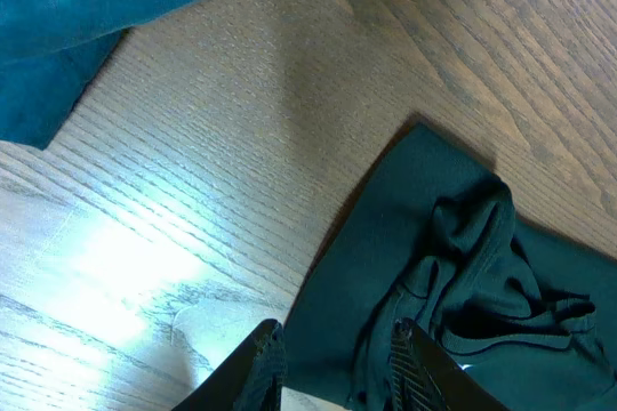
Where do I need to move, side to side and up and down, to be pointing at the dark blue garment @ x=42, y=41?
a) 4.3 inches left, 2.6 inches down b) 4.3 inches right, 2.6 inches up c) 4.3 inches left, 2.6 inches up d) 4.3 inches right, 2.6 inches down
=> c)
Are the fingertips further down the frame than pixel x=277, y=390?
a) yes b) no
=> b)
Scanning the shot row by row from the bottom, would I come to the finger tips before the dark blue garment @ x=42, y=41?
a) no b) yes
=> b)
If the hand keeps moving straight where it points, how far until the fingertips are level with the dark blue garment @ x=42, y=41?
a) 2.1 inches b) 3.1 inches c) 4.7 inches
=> b)
